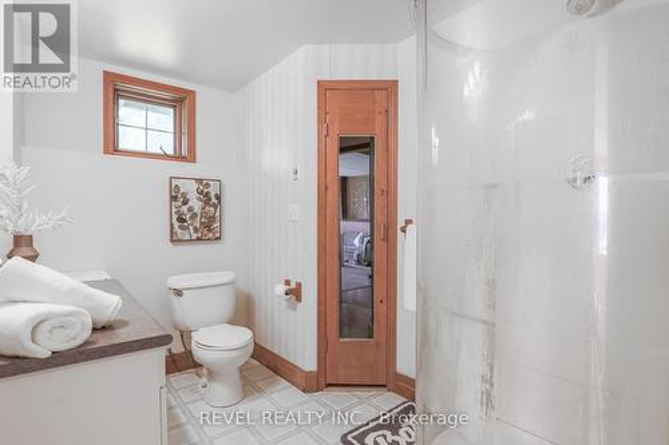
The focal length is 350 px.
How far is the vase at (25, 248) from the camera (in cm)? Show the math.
Edges: (7, 254), (39, 254)
Actual size ≈ 14.4 cm
Size in the image = 39 - 7 = 32 px
Depth = focal length * actual size / size in the image = 350 * 14.4 / 32 = 157.5 cm
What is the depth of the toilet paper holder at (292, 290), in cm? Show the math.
Edges: (296, 280), (296, 302)
Actual size ≈ 14.2 cm
Size in the image = 302 - 280 = 22 px
Depth = focal length * actual size / size in the image = 350 * 14.2 / 22 = 225.9 cm
